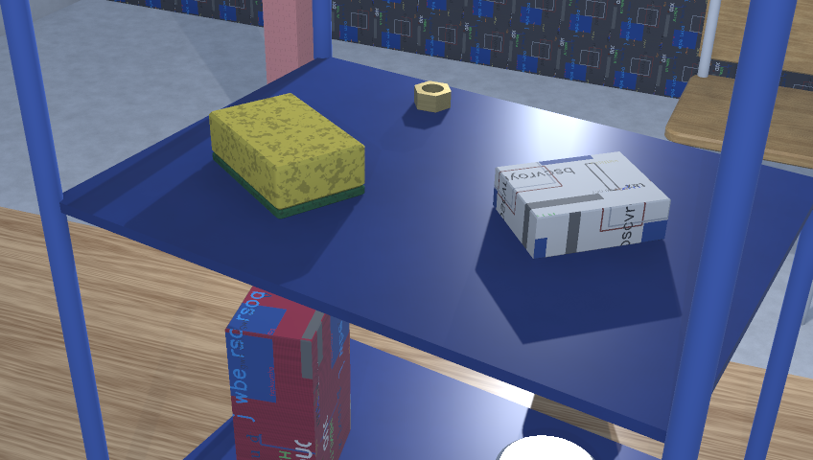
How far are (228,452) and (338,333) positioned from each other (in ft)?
0.516

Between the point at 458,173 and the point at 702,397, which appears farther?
the point at 458,173

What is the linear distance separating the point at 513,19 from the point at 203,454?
327.1cm

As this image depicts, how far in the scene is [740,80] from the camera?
380 mm

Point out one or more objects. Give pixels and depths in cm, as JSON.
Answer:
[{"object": "nut", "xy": [432, 96], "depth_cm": 77.1}, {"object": "sponge", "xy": [287, 154], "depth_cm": 63.4}]

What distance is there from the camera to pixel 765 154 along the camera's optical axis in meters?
2.431

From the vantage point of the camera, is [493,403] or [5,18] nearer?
[5,18]

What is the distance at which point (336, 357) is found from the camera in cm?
81.0

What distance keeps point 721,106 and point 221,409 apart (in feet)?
6.617

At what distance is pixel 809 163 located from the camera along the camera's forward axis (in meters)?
2.399

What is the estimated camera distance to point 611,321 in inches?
21.70

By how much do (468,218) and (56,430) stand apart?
468 millimetres

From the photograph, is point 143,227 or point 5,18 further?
point 143,227

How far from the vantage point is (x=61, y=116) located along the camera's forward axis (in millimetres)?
3599

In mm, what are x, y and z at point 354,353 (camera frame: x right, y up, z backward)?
(-50, -118, -992)

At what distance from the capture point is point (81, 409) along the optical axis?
734mm

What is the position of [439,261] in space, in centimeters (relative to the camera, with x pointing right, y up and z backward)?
(1.9, -1.8, -60.0)

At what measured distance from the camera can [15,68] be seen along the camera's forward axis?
1.974 ft
